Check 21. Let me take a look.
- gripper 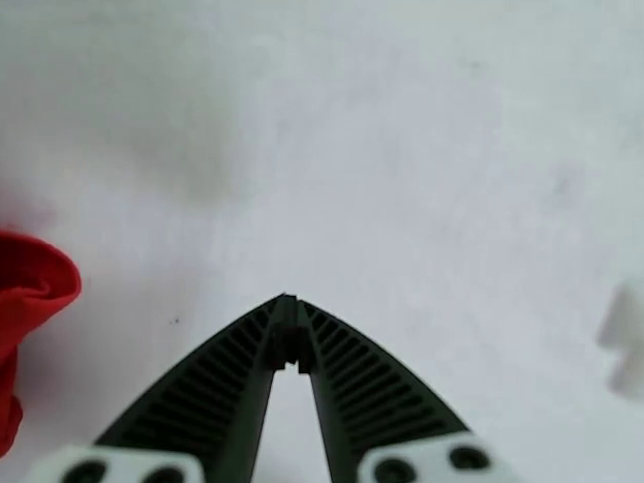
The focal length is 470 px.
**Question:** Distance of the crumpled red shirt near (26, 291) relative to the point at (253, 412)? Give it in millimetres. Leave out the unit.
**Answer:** 75

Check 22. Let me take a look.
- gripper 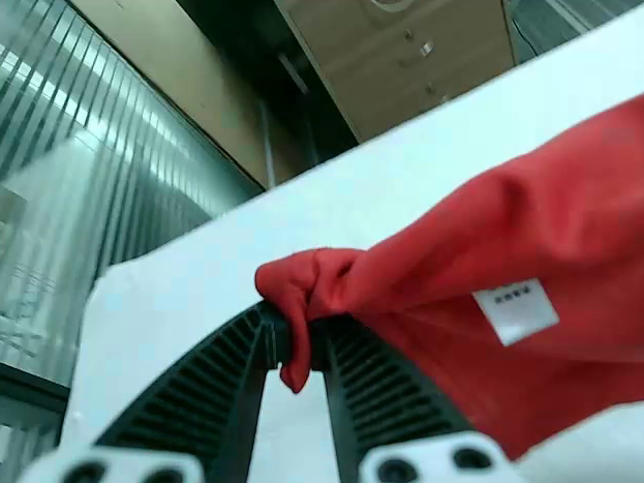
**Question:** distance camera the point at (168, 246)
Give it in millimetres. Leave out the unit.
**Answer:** 658

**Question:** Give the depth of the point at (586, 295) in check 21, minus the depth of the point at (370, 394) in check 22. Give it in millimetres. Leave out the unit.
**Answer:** 79

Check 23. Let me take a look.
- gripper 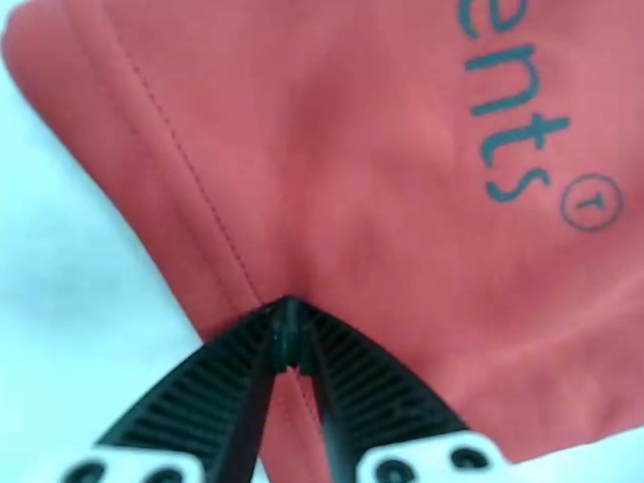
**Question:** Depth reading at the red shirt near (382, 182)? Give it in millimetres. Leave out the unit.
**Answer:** 120

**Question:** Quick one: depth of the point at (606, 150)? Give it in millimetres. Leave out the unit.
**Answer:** 125

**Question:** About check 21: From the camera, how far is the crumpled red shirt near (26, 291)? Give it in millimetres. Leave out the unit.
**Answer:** 127

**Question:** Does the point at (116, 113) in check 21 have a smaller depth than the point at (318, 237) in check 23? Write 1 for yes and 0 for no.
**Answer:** 0

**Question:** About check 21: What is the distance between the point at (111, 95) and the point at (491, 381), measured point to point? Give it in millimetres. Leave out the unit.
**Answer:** 172

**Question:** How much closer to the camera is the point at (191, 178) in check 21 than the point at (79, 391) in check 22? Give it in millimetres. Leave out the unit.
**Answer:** 424

